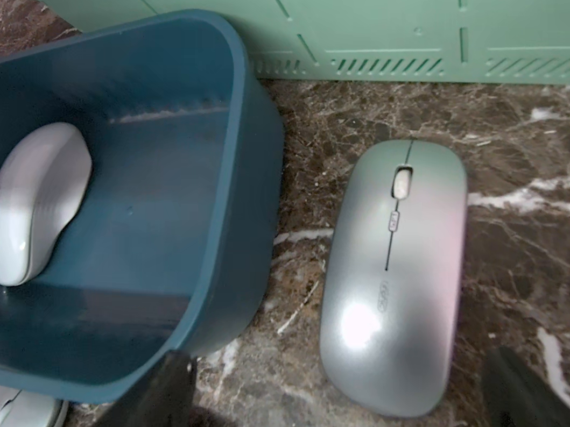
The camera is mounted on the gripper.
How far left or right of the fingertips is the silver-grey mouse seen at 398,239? Maybe 3 cm to the right.
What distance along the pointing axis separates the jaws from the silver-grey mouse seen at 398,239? 6 cm forward.
